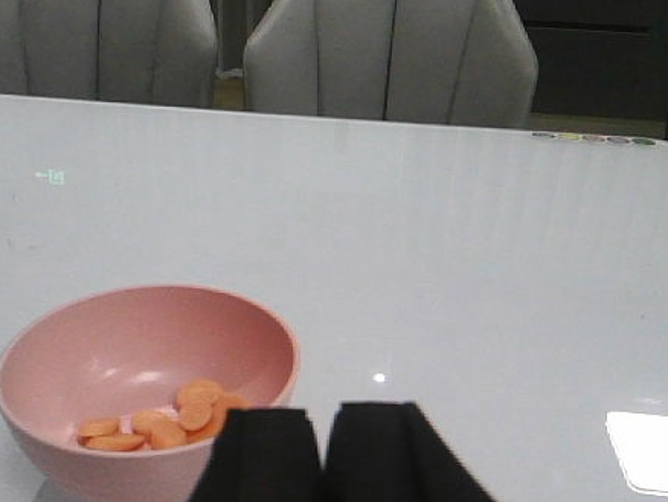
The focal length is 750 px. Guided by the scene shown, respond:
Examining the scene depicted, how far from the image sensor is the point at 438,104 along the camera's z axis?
4.330 feet

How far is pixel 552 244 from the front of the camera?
2.032 ft

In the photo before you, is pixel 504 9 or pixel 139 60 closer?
pixel 504 9

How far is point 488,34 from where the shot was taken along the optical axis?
1256 mm

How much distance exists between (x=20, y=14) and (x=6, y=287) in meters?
1.015

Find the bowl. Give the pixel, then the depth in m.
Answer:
(142, 382), 0.397 m

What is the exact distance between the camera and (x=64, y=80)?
1.393 m

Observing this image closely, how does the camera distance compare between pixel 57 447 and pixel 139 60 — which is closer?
pixel 57 447

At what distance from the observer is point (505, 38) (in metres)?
1.234

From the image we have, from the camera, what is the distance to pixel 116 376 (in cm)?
39.2

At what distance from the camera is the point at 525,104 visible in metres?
1.221

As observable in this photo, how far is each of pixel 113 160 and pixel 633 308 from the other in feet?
1.606

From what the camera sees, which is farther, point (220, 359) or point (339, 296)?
point (339, 296)

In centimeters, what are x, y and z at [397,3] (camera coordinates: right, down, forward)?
(11.0, -43.2, 132.8)

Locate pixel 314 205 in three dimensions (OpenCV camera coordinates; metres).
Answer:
(-0.017, -0.041, 0.664)

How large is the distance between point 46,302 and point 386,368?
227 millimetres

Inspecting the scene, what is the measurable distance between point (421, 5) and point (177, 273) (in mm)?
928

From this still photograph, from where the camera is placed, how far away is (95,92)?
4.642 ft
